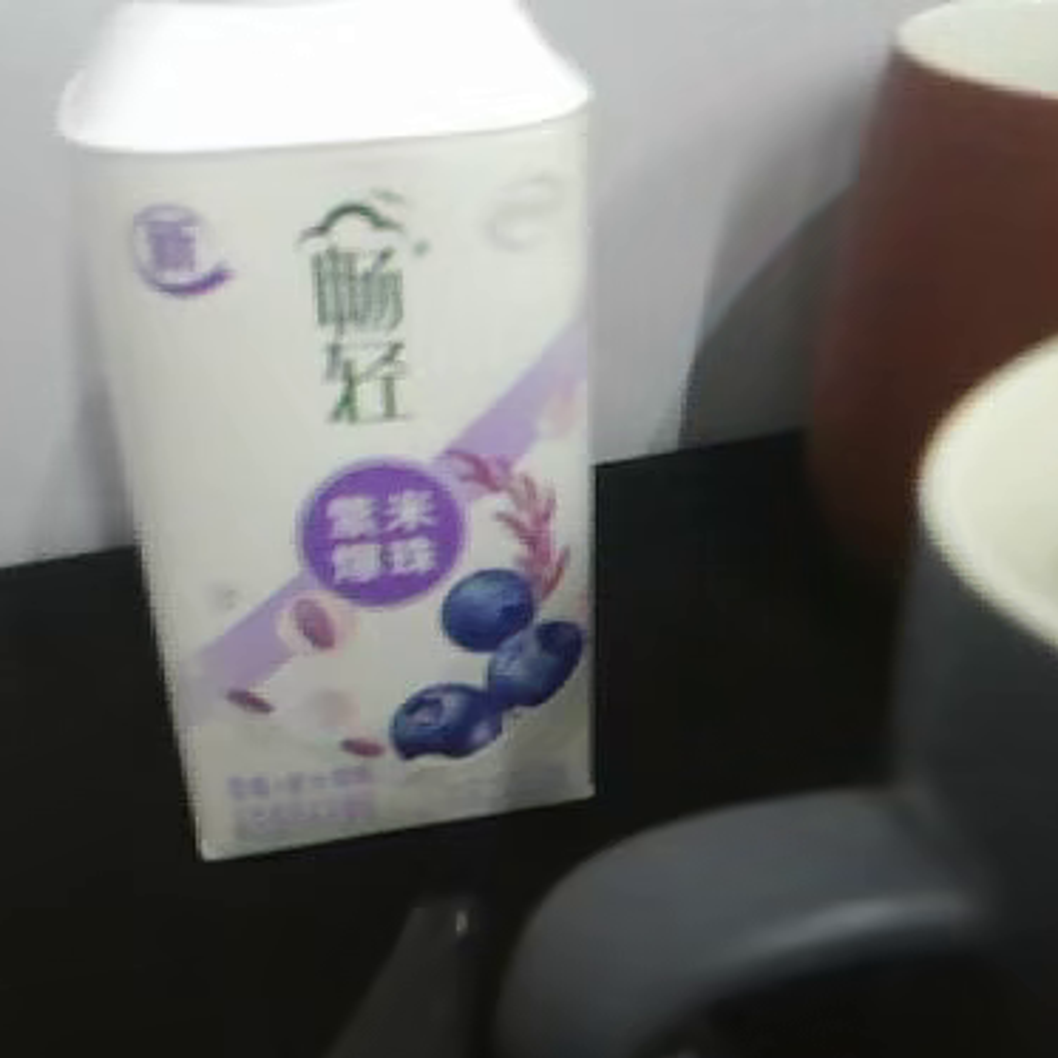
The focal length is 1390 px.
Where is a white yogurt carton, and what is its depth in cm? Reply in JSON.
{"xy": [341, 429], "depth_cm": 15.3}
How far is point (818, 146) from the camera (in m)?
0.249
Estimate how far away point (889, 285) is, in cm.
20.2
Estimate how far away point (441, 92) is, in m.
0.143
